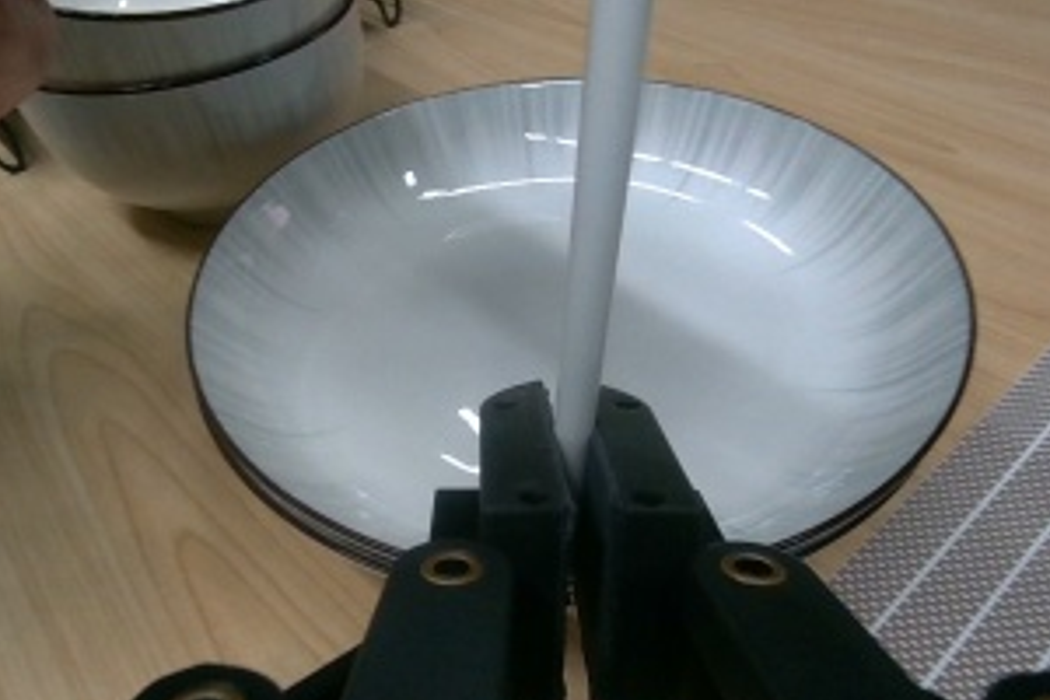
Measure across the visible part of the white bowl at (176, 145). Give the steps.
Real span ≈ 9.4 cm
Edges: (74, 171), (358, 84)
Apparent span = √((358 - 74)² + (171 - 84)²) = 297 px
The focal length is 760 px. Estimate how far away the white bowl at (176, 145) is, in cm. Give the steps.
Distance = focal length · real span / apparent span = 760 · 9.4 / 297 = 24.1 cm
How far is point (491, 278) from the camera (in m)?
0.224
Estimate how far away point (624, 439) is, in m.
0.091
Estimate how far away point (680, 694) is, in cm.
7.9
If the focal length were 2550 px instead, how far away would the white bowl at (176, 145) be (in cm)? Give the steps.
Distance = focal length · real span / apparent span = 2550 · 9.4 / 297 = 80.7 cm
